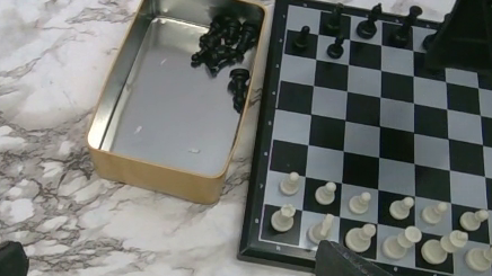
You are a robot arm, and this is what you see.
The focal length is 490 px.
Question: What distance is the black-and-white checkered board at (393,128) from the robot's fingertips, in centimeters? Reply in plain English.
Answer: Straight-line range from the fingertips to the black-and-white checkered board at (393,128): 35.8 centimeters.

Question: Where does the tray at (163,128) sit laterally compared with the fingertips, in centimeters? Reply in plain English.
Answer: The off-center distance of the tray at (163,128) from the gripper centerline is 1.8 centimeters to the left.

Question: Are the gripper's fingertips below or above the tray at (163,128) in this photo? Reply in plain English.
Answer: In the photo, the gripper's fingertips are below the tray at (163,128).

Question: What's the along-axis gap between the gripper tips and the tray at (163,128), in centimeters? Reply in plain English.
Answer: Projected onto the approach axis, the distance from the fingertips to the tray at (163,128) comes to 25.1 centimeters.

